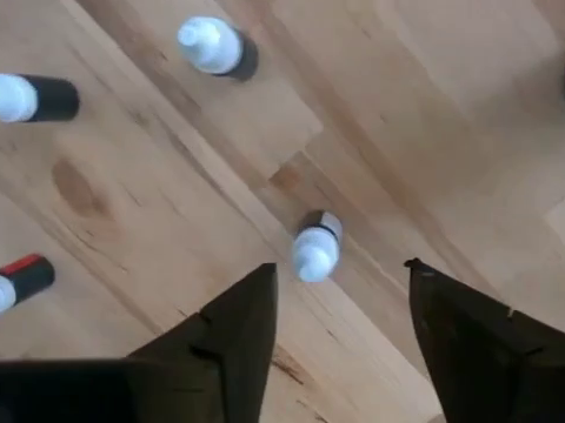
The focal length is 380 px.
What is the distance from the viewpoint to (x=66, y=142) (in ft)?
0.609

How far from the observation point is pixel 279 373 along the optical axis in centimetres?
19.4

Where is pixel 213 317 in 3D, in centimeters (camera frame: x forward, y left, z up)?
(7.3, 1.3, -2.0)

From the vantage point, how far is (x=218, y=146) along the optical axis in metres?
0.171

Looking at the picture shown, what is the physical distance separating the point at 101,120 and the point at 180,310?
0.098m

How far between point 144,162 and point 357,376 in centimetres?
14.5

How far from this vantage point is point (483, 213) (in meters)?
0.154

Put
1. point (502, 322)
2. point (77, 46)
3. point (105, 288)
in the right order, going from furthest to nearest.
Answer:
point (105, 288) > point (77, 46) > point (502, 322)

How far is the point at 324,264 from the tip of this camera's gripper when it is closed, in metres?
0.025

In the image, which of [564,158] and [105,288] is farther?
[105,288]

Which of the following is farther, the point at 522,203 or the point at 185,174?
the point at 185,174

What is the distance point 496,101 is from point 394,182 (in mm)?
50

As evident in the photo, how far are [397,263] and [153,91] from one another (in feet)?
0.432

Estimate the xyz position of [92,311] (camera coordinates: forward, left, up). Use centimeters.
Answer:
(20.8, 10.0, -5.3)

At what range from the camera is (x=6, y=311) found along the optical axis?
22.0 centimetres

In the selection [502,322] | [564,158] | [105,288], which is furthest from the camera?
[105,288]

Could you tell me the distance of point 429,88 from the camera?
0.482ft

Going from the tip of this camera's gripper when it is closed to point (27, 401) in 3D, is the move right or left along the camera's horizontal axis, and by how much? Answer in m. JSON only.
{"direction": "left", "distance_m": 0.043}

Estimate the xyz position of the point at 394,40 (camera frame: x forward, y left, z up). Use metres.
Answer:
(0.145, -0.044, 0.067)

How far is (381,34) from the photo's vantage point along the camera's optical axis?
0.478ft

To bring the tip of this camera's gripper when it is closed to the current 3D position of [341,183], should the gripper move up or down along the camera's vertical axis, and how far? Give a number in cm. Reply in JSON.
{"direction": "up", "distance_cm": 3.1}

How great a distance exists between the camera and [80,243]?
0.199m

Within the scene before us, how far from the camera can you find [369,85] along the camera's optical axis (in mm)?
151

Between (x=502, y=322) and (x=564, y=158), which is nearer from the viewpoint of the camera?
(x=502, y=322)

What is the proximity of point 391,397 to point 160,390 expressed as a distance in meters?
0.175

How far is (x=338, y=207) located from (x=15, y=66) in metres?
0.159

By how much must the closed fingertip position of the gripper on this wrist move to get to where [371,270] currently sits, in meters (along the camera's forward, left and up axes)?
(0.063, -0.022, -0.008)
